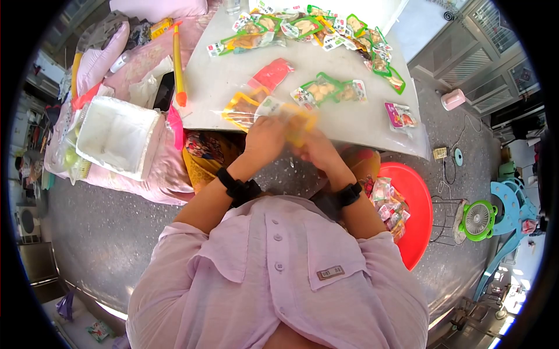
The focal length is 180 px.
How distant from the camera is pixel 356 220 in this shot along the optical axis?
0.342 metres

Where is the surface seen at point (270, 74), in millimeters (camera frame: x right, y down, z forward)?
(-26, -274, 433)

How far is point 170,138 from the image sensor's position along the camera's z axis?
455 mm

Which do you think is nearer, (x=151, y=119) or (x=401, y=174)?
(x=151, y=119)

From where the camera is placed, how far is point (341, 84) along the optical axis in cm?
41.0

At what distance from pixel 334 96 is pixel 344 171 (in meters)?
0.215

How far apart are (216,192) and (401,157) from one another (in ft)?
3.533

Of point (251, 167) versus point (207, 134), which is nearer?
point (251, 167)

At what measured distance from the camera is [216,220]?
0.299 m

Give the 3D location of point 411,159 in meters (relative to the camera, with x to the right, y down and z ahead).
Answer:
(0.851, -0.102, 0.923)

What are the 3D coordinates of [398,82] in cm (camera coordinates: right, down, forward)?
(40.6, -31.8, 44.9)

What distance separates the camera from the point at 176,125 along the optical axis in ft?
1.367

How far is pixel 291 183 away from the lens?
877 mm

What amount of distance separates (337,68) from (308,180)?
0.571 metres

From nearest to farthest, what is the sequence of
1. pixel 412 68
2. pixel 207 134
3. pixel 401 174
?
pixel 207 134 < pixel 401 174 < pixel 412 68

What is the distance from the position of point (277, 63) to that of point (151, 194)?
54.3 centimetres

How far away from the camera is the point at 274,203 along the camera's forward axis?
0.354 meters

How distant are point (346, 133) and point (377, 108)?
0.138m

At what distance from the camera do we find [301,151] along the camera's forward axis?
400 millimetres

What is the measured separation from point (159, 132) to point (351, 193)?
55.4cm

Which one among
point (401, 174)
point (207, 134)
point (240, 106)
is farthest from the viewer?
point (401, 174)

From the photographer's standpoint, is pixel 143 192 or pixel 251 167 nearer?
pixel 251 167

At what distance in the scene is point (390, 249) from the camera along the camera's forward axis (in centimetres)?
26.3
